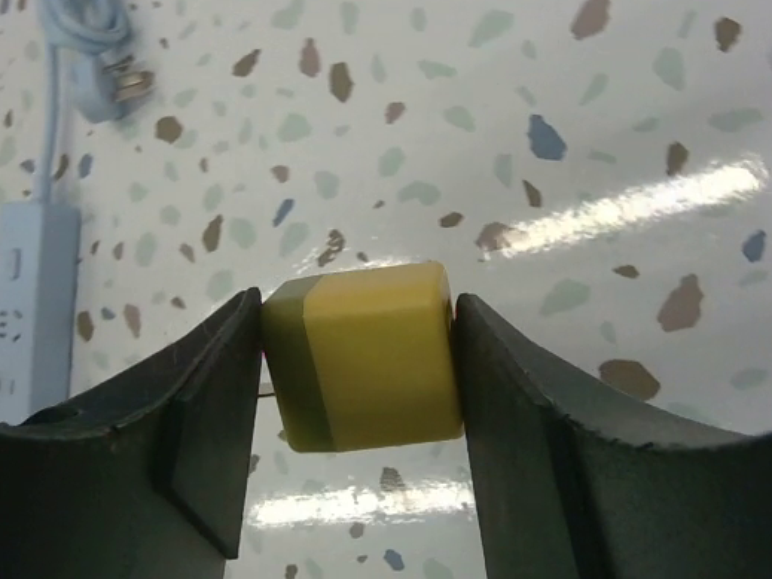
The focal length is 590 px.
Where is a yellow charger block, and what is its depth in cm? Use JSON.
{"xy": [356, 340], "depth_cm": 13.4}
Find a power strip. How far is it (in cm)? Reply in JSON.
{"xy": [37, 234], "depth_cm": 33.6}
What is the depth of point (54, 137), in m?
0.376
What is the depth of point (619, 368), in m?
0.221
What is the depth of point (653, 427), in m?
0.065
